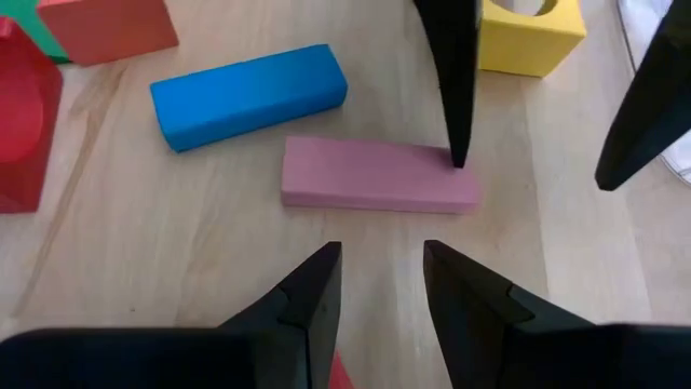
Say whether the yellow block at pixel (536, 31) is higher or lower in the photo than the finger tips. In the photo, the yellow block at pixel (536, 31) appears higher than the finger tips.
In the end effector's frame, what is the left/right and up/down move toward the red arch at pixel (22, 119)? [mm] Shift 127 millimetres left and 37 millimetres up.
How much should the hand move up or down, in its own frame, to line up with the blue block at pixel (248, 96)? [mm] Move 44 millimetres up.
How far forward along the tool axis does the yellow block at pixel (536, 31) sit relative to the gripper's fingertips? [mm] 79 millimetres ahead.
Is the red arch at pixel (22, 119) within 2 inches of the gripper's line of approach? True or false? false
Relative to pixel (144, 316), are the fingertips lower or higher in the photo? In the photo, the fingertips appear higher than pixel (144, 316).
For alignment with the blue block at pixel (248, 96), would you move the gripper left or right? The blue block at pixel (248, 96)? left.
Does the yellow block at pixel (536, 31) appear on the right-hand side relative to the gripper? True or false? true
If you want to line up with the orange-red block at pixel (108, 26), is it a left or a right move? From what I can see, left.
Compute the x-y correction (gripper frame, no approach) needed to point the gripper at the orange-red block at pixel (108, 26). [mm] Go 104 millimetres left and 70 millimetres up.
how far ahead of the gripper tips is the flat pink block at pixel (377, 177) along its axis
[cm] Approx. 3.3 centimetres.
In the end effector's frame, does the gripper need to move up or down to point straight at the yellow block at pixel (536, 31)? Go up.
